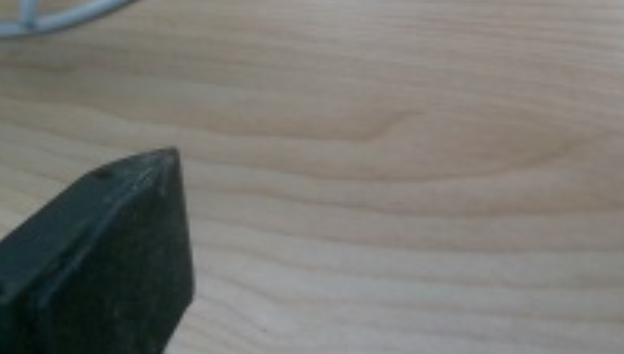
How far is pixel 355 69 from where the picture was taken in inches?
8.60

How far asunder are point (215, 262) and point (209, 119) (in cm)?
5.5

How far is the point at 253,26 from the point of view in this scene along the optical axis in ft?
0.815

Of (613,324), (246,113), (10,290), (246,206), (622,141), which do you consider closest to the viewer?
(10,290)

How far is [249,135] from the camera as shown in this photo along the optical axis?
0.215 metres

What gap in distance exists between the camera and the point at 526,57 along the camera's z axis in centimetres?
19.9

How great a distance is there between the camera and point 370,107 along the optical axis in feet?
0.678

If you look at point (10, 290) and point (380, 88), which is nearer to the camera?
point (10, 290)

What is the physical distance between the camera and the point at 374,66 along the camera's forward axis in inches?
8.55

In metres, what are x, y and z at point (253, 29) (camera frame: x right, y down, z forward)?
(-0.020, -0.053, 0.247)

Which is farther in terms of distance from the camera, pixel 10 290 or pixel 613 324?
pixel 613 324

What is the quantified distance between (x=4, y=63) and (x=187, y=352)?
160mm

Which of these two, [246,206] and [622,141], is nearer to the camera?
[622,141]

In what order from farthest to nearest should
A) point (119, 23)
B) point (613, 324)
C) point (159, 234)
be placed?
point (119, 23) → point (613, 324) → point (159, 234)

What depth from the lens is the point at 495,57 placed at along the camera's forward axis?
203mm

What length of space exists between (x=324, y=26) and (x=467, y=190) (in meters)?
0.090

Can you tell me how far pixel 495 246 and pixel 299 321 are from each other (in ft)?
0.169

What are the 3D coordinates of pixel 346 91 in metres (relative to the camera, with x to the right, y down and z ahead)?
(0.011, -0.027, 0.214)

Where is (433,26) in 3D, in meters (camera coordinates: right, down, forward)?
(0.041, -0.050, 0.220)

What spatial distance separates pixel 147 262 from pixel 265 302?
3.50 inches

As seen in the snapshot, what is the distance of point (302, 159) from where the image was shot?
0.202 metres

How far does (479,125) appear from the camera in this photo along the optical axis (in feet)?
0.620
